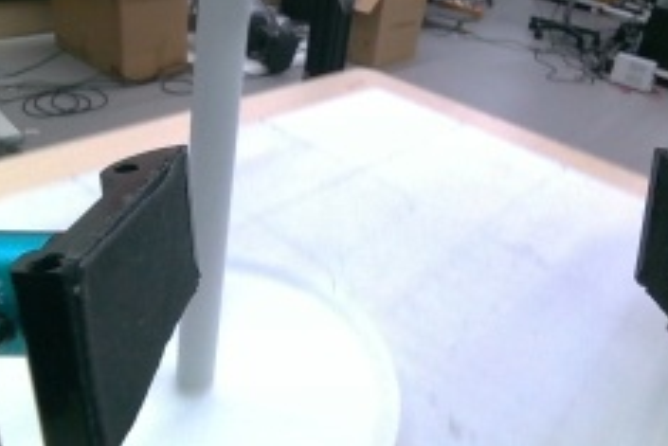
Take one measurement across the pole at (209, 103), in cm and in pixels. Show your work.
Real size ≈ 1.7 cm
Endpoints: (193, 102), (239, 105)
Size in the image = √((239 - 193)² + (105 - 102)²) = 46 px
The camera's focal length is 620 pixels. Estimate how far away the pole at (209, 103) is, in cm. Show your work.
Distance from the camera = focal length × real size / size in the image = 620 × 1.7 / 46 = 22.9 cm
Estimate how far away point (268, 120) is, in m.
0.638
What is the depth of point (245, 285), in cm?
38.0
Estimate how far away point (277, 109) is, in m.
0.669
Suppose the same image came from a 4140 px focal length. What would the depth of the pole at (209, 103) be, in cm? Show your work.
Distance from the camera = focal length × real size / size in the image = 4140 × 1.7 / 46 = 153.0 cm
